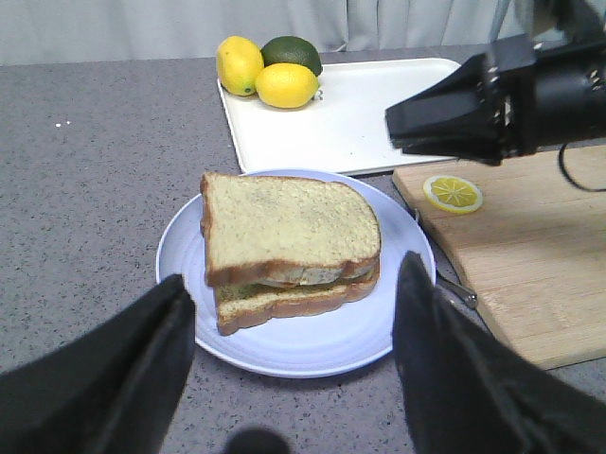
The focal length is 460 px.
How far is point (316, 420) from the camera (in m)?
0.307
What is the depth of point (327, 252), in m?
0.340
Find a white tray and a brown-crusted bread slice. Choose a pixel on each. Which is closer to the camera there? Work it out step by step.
White tray: at (337, 134), depth ≈ 57.4 cm
Brown-crusted bread slice: at (276, 231), depth ≈ 35.2 cm
Compare the depths: 35.2 < 57.4
Closer: brown-crusted bread slice
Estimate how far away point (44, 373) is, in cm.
7.1
